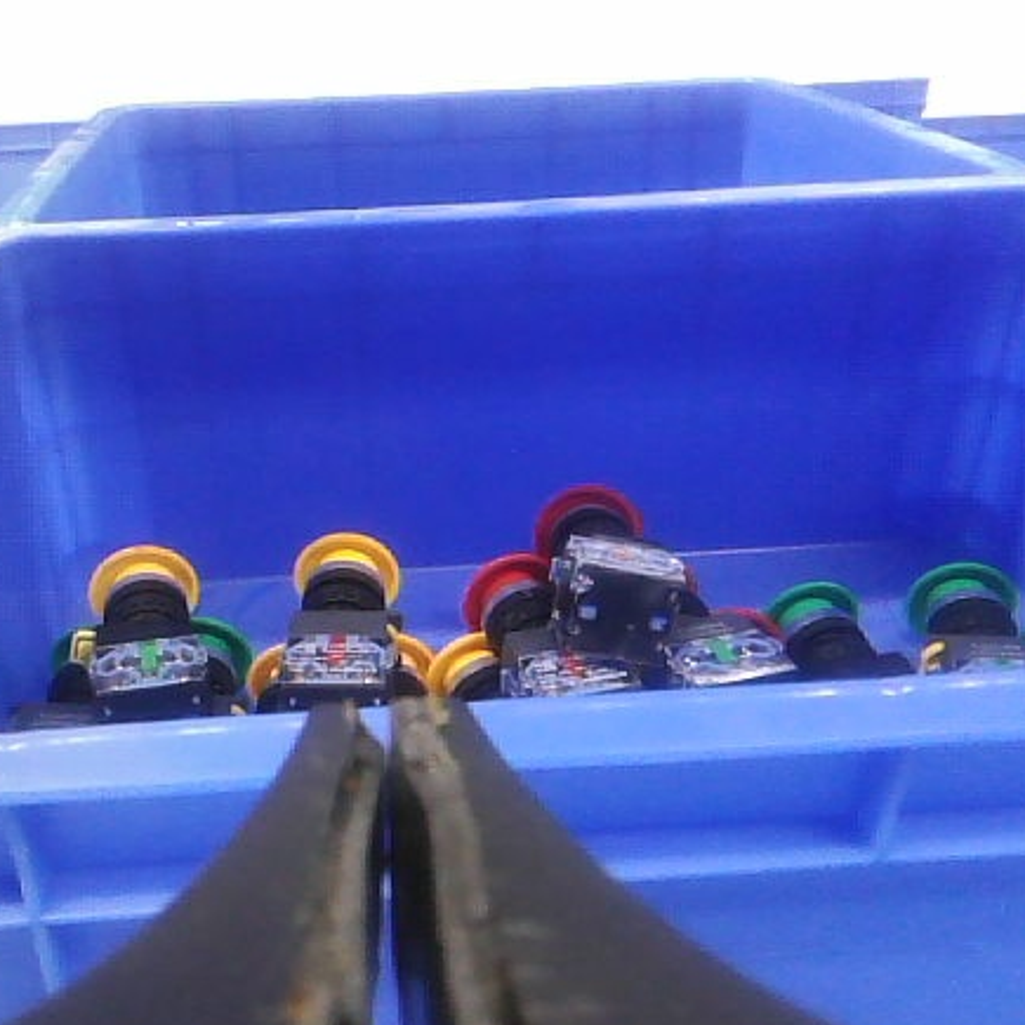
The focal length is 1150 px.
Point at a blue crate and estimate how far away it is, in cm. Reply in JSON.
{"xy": [665, 135], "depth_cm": 75.0}
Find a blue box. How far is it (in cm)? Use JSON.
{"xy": [863, 387], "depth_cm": 48.4}
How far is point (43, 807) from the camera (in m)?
0.17
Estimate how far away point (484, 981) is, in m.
0.07
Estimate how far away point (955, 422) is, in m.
0.49
